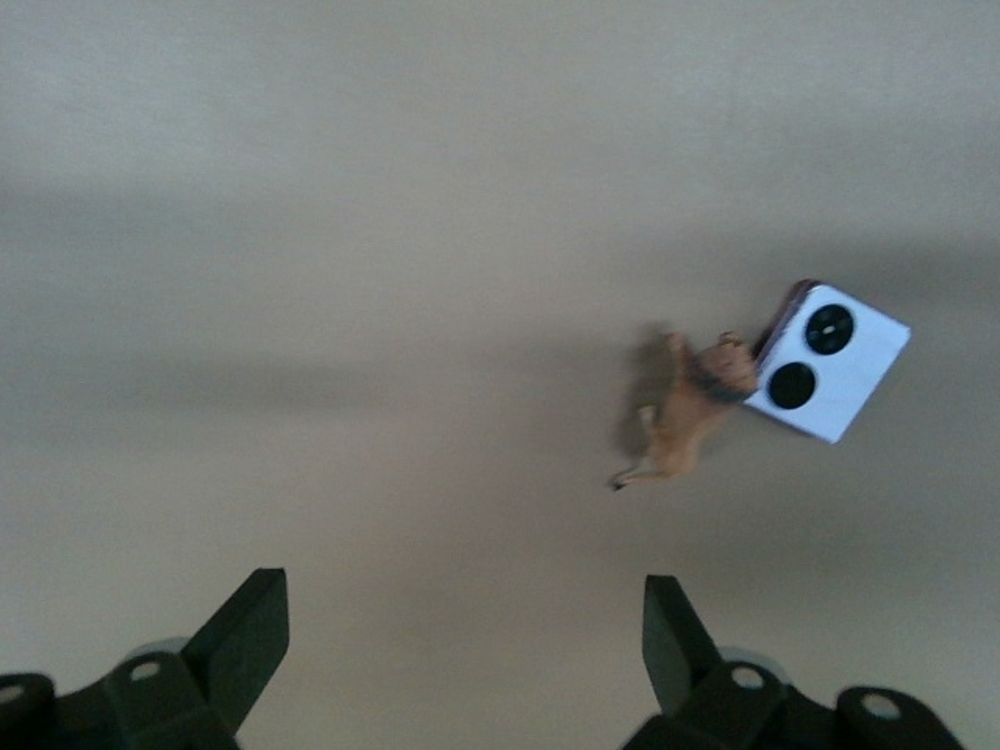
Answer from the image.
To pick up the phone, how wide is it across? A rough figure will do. 8cm
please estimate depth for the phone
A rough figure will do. 36cm
